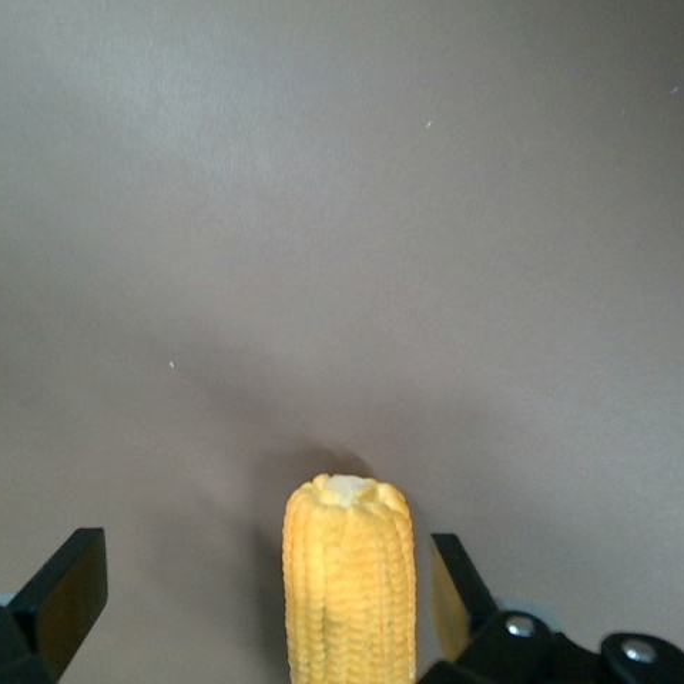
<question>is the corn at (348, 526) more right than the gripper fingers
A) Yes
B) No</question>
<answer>A</answer>
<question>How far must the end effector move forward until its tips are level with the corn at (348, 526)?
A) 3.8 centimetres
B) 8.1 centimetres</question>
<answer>A</answer>
